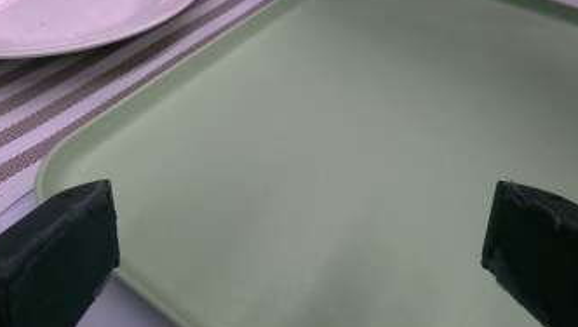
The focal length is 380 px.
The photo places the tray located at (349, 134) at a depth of 22.0 cm.
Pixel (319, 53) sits 26.9 cm from the camera.
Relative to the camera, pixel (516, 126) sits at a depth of 24.0 cm.
